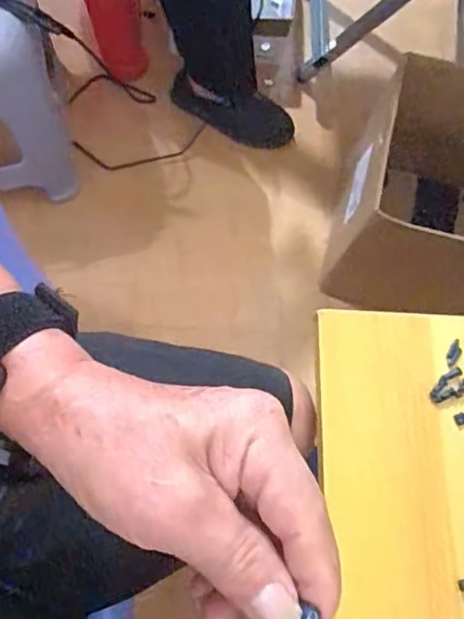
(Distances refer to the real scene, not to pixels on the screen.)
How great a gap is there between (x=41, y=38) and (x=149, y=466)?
78.4cm

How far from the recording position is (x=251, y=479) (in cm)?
20.4

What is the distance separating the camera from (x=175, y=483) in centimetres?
19.4

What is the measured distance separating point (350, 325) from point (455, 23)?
3.143 feet

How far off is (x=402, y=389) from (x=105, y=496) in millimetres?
325

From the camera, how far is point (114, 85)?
1149 millimetres

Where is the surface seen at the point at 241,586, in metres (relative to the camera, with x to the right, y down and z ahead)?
(0.003, 0.096, 0.198)

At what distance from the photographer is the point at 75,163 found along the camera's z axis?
1.08 metres

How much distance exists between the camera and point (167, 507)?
0.629ft

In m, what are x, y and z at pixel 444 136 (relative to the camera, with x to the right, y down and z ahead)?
(0.346, -0.276, 1.031)

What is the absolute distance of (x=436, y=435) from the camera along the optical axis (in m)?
0.46

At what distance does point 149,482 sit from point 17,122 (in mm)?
821

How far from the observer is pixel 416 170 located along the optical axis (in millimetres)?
1096

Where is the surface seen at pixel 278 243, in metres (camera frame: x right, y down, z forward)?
(0.078, -0.106, 1.068)

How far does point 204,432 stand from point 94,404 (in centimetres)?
4.2

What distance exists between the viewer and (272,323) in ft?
3.39

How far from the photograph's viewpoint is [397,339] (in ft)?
1.58

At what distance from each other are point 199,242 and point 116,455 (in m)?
0.88
